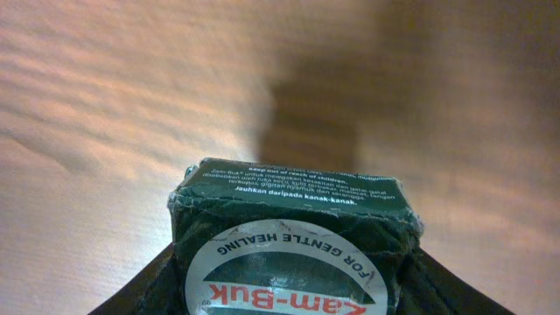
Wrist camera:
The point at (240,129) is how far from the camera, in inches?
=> About 6 in.
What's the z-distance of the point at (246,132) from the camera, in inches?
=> About 6 in.
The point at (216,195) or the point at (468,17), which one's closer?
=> The point at (216,195).
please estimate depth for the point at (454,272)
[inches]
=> About 6 in.
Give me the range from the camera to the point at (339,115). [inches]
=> About 6 in.
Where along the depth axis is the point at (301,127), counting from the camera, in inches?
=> About 6 in.
